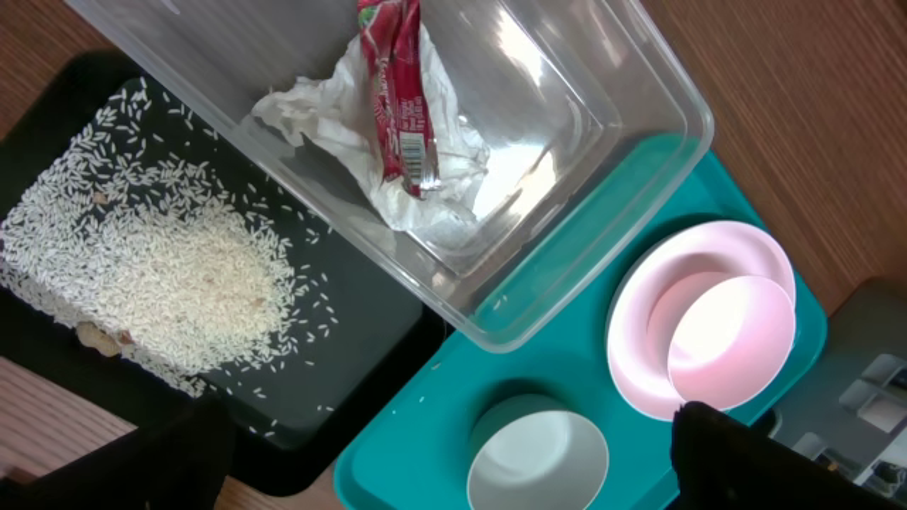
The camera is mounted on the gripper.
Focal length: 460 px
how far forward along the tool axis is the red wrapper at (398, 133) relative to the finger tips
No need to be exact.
208 mm

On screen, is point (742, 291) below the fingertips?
no

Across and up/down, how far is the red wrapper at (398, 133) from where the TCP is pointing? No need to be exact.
34 mm left and 17 mm up

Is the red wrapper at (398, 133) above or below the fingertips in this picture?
above

